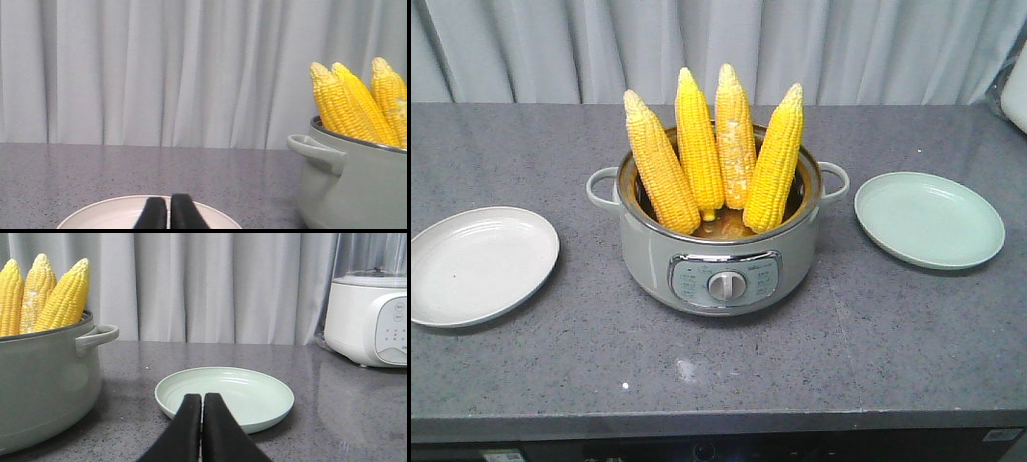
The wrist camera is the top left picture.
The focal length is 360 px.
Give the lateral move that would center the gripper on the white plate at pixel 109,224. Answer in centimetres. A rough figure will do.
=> That's 6 centimetres left.
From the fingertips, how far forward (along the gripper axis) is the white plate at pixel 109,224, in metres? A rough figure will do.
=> Approximately 0.25 metres.
